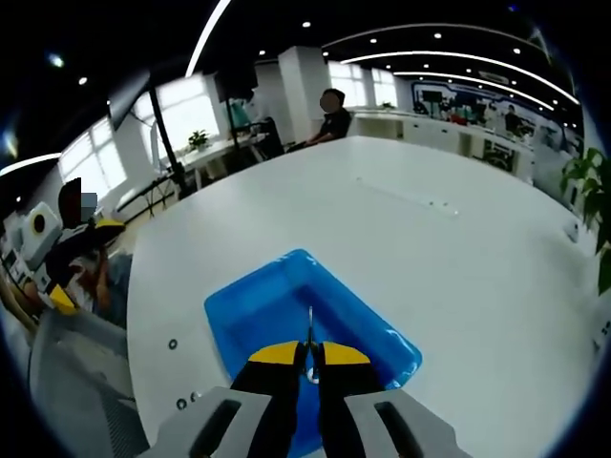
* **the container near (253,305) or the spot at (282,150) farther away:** the spot at (282,150)
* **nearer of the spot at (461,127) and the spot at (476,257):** the spot at (476,257)
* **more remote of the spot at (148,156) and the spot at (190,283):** the spot at (148,156)
